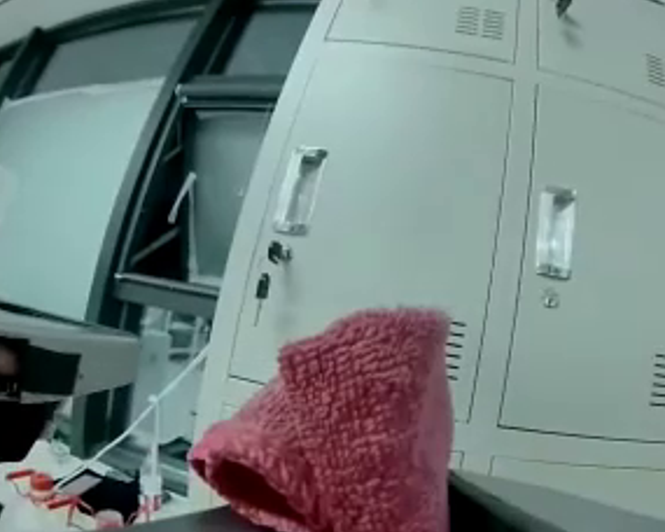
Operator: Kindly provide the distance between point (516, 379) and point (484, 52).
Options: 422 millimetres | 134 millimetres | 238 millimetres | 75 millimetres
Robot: 422 millimetres
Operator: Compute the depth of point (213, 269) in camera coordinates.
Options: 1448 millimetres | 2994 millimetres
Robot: 1448 millimetres
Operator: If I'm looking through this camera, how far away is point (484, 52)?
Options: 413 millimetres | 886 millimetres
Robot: 413 millimetres
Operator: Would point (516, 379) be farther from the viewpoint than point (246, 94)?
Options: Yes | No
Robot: No
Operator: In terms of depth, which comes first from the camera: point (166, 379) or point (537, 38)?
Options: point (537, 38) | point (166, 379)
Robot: point (537, 38)
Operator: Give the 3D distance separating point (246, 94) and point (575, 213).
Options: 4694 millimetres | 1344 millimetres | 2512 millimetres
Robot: 1344 millimetres
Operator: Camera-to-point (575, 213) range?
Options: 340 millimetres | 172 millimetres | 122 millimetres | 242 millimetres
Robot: 340 millimetres
